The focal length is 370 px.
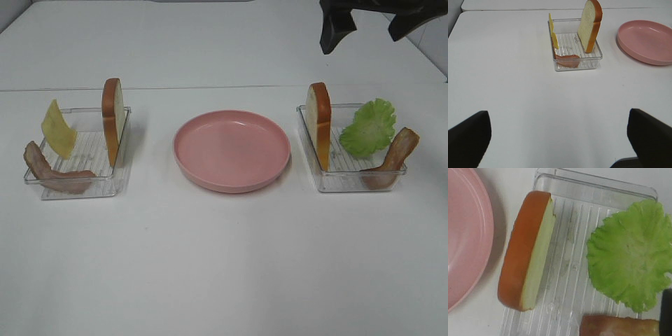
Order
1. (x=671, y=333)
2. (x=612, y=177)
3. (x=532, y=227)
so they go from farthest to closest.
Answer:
(x=612, y=177) → (x=532, y=227) → (x=671, y=333)

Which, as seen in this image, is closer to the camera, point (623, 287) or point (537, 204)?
point (537, 204)

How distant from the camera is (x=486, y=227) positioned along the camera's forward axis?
0.382 meters

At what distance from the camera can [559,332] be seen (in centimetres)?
38.3

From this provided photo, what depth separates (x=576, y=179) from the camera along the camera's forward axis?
401 millimetres

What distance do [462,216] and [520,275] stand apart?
14.5cm

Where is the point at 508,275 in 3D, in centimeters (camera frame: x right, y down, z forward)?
(-3.7, 1.7, 26.8)

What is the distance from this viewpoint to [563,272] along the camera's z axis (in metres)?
0.391

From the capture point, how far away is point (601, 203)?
1.323 feet

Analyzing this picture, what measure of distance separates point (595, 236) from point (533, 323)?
0.110m

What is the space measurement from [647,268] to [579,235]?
81 mm

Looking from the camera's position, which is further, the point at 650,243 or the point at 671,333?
the point at 650,243

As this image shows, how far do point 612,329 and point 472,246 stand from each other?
165 millimetres

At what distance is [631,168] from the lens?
41.1cm

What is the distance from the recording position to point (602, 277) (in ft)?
1.222

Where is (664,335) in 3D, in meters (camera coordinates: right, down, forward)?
(0.033, 0.026, 0.120)

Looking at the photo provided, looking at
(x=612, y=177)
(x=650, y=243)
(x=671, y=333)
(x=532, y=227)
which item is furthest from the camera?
(x=612, y=177)

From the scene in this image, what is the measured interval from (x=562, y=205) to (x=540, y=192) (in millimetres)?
105

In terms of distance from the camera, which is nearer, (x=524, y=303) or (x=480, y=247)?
(x=524, y=303)

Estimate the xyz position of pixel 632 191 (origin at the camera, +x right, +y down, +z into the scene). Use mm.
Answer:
(78, -66, 405)

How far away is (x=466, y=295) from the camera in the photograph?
0.366 meters

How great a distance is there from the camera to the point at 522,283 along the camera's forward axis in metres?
0.266
